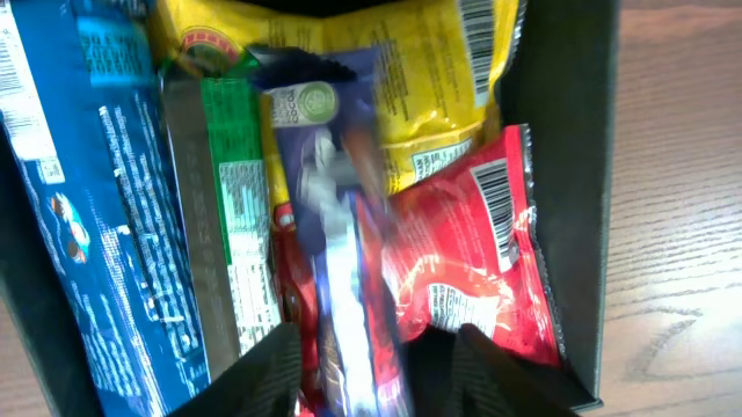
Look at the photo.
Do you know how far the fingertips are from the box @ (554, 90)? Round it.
Around 12 centimetres.
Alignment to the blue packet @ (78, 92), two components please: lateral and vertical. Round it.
8 centimetres to the left, 6 centimetres up.
